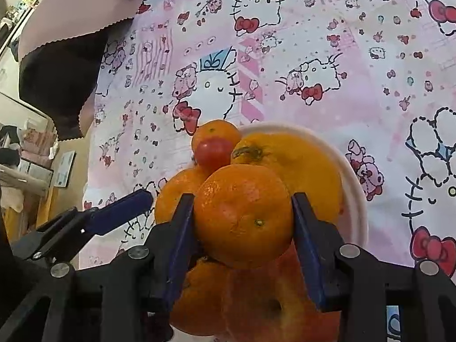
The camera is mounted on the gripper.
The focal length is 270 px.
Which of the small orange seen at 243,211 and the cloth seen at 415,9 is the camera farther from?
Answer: the cloth
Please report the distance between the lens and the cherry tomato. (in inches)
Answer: 9 inches
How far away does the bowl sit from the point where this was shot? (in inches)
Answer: 7 inches
